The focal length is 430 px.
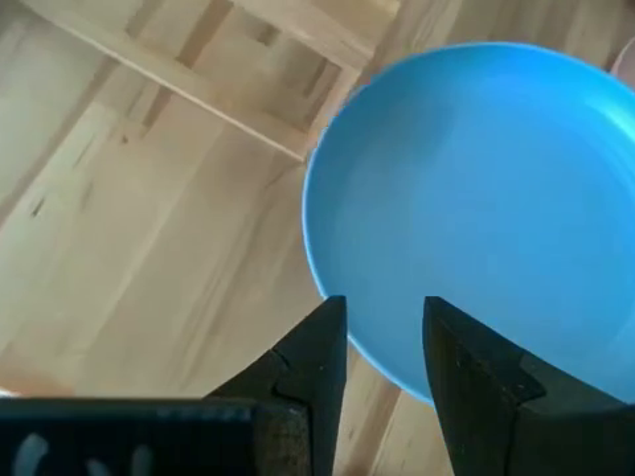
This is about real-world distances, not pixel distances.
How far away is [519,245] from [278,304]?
0.601ft

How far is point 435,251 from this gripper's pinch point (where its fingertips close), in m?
0.12

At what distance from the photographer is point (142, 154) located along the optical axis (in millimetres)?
329

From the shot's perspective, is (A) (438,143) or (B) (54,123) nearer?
(A) (438,143)

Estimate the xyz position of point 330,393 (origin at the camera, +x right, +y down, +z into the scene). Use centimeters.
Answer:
(0.2, 2.6, 7.1)

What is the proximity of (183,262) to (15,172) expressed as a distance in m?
0.13

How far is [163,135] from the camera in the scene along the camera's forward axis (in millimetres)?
335

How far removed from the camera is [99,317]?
30.5 cm

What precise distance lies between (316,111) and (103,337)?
237 mm

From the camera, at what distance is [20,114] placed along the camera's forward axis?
31.5 centimetres

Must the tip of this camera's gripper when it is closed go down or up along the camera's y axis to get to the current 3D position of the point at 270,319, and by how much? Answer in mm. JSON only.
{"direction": "down", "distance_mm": 42}

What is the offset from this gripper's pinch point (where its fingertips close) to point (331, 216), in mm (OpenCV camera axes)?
(-12, -31, 110)

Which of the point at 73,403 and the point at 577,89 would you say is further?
the point at 577,89

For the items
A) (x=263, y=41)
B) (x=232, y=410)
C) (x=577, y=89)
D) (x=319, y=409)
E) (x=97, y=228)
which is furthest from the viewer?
(x=263, y=41)

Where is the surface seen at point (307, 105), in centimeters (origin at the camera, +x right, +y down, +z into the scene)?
(-0.8, -11.3, 36.7)

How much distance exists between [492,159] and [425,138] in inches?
1.58

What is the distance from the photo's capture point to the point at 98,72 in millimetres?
332

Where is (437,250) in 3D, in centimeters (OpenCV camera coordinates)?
(6.4, 0.7, 22.5)

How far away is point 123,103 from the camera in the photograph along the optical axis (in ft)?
1.09

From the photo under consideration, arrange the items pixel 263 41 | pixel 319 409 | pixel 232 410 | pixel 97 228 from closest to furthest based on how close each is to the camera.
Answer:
pixel 232 410 → pixel 319 409 → pixel 97 228 → pixel 263 41

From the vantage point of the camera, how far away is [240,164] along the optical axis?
34.5 cm

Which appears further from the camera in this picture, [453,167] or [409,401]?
[409,401]

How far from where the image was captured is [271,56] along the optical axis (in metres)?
0.37

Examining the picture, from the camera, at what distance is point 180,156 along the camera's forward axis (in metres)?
0.34

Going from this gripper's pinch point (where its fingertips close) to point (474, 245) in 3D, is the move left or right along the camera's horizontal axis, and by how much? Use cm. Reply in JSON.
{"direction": "right", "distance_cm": 6.6}

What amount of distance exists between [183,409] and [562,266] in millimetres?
233

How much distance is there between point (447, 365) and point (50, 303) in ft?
0.98
